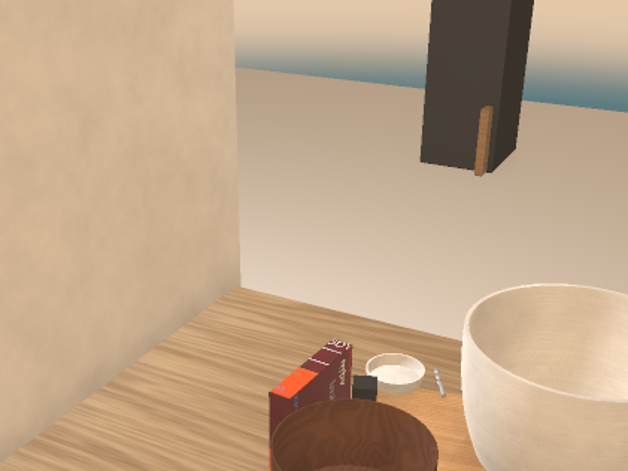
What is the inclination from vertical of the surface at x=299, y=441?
3 degrees.
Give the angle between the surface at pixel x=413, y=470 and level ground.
85 degrees.
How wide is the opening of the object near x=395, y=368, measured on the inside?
7 cm.
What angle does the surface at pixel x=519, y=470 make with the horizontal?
76 degrees.
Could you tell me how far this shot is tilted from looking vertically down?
67 degrees.
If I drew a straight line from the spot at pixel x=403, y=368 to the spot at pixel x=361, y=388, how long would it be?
10 cm.
